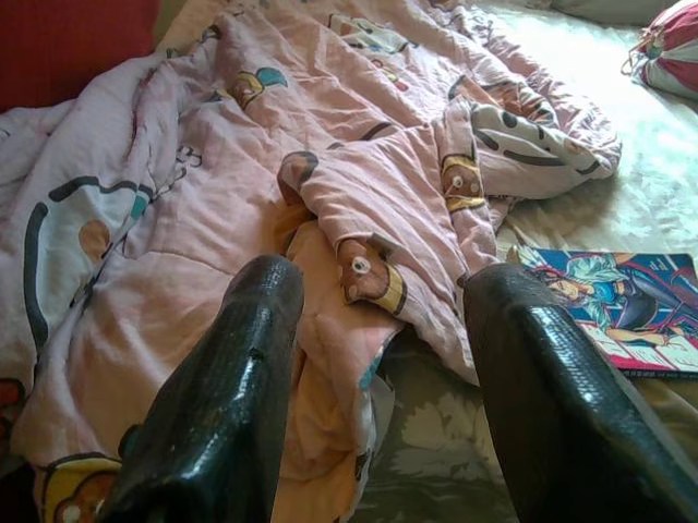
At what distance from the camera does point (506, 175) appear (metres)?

0.511 m

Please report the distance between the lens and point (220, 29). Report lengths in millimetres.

711 mm

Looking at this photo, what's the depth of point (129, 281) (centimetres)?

35.6 cm

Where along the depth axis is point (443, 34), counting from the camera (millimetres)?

899 mm

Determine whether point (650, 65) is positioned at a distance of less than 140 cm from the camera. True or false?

True

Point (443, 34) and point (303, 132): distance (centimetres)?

50.9 cm

